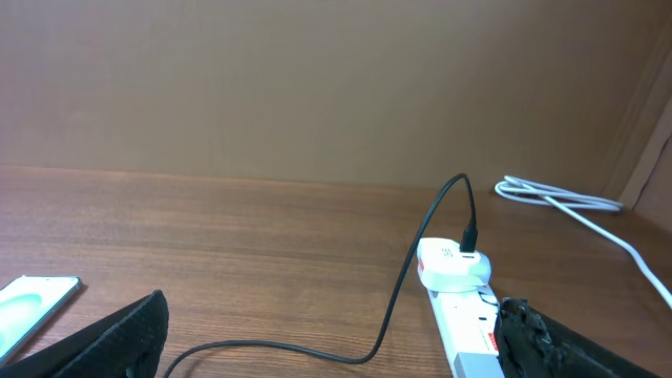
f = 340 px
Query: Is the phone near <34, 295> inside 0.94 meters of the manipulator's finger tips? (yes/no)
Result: yes
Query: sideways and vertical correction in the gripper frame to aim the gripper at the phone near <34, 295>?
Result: left: 0.296 meters and down: 0.164 meters
